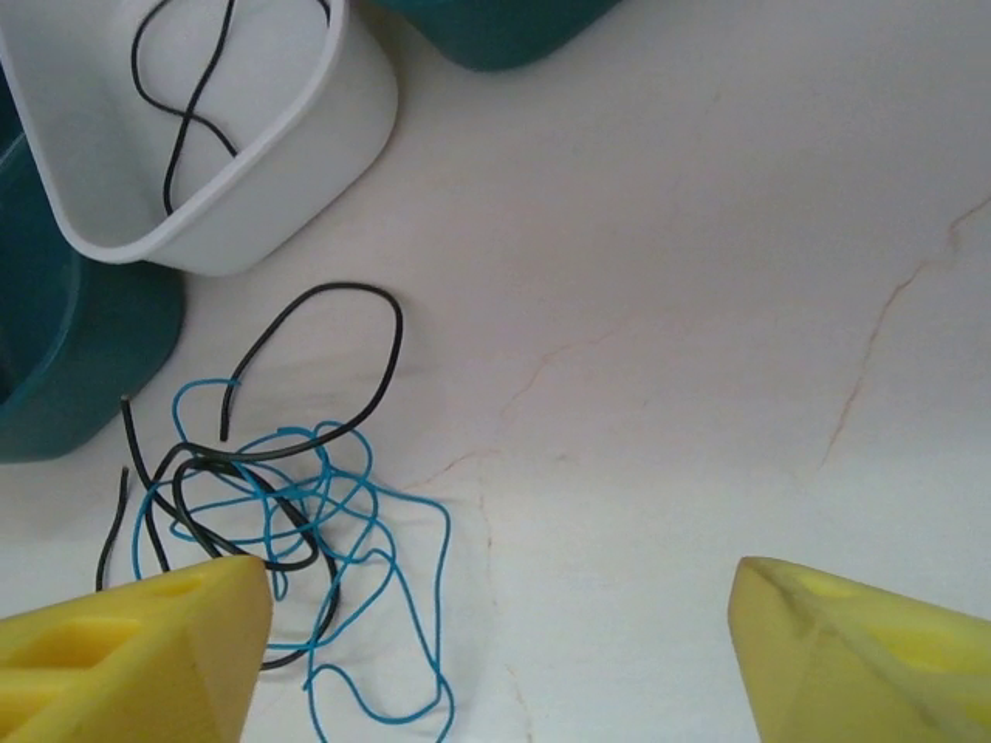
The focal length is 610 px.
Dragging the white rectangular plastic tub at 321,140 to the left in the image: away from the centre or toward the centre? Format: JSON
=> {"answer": "away from the centre"}
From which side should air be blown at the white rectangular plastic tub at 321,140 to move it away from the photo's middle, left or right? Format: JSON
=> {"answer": "right"}
